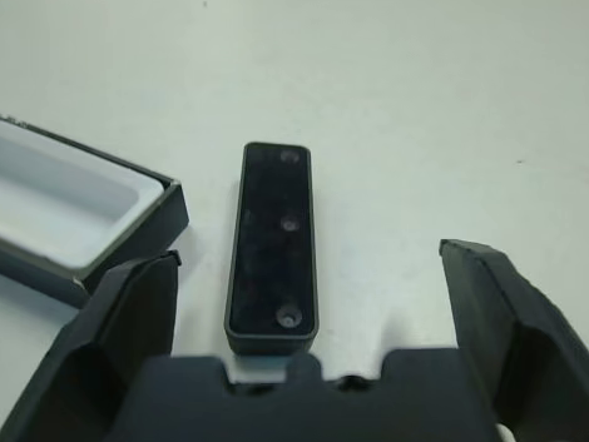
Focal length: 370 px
depth at point (11,41) - 9 inches
closest to lens, point (115,144) or point (295,70) - Point (115,144)
point (248,4) compared to point (419,328), nearer - Point (419,328)
dist point (11,41) to point (419,328) - 10 inches
point (475,73) camera range - 10 inches
